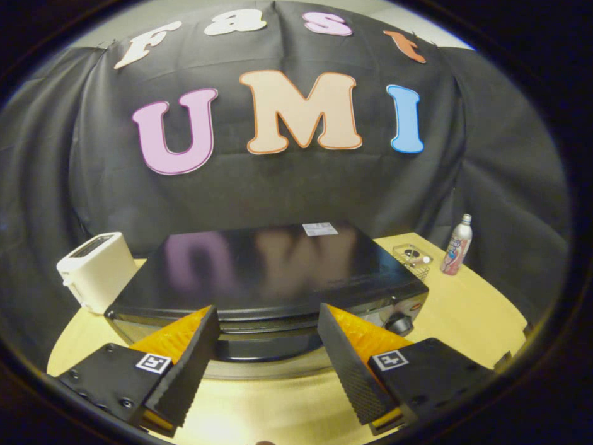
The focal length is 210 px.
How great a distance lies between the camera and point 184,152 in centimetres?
52.7

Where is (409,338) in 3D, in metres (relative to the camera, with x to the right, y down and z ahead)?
(0.215, 0.236, 0.276)

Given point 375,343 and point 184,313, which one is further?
point 184,313

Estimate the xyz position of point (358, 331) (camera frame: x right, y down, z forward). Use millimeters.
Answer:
(38, 70, 98)

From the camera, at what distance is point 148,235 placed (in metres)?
0.60

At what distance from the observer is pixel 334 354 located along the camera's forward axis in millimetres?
95

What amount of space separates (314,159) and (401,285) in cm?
50.4

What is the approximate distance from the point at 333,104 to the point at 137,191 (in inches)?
28.10

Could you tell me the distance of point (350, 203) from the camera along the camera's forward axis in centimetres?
67.1

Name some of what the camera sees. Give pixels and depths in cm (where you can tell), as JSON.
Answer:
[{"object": "slim bottle", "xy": [456, 245]}, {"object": "round knob", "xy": [400, 323], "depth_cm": 16.7}, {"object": "door handle", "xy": [269, 346]}, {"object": "yellow round table", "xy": [464, 311]}, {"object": "black toaster oven", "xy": [269, 273], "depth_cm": 20.2}, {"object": "white slot toaster", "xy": [97, 271]}]

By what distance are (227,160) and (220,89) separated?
267 millimetres

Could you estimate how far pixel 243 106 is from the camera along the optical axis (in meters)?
0.49

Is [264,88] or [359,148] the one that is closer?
[264,88]

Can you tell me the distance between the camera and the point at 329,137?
22.21 inches

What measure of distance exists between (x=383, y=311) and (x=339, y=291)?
0.162 feet

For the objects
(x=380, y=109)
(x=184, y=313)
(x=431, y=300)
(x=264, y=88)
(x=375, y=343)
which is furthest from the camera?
(x=380, y=109)

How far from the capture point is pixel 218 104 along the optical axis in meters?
0.48

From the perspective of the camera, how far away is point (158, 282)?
0.18 m
